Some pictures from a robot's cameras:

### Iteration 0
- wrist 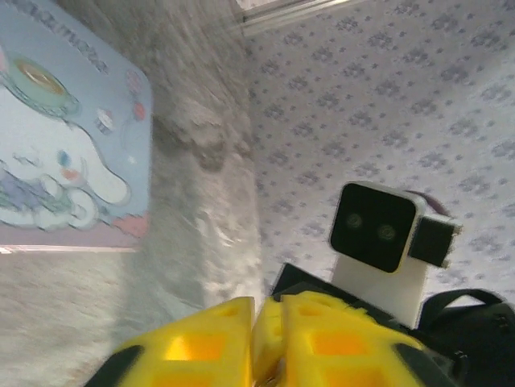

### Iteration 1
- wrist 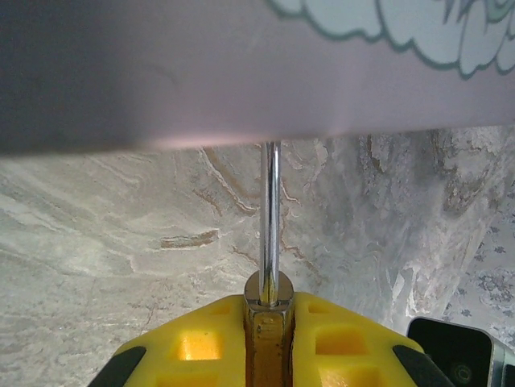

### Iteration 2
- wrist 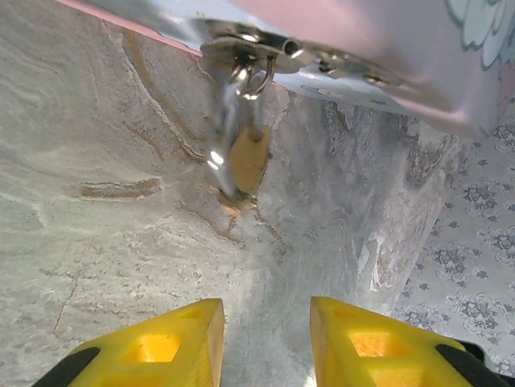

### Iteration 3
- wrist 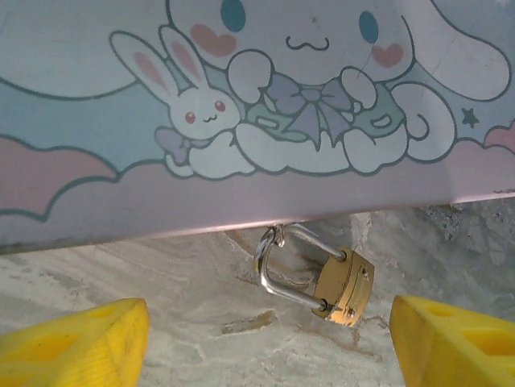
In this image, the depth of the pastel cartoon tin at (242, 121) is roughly 65 mm.
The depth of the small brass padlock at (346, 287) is 128 mm.
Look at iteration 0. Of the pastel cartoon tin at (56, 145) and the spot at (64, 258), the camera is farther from the spot at (64, 258).
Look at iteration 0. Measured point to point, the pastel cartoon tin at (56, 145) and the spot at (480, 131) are 675 mm apart.
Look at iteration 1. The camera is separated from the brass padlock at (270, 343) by 71 mm.
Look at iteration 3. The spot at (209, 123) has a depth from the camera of 63 mm.
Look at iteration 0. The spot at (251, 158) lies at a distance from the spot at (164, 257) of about 357 mm.
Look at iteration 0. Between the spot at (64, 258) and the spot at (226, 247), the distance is 283 mm.
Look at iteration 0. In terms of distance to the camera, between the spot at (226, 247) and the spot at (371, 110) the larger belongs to the spot at (371, 110).
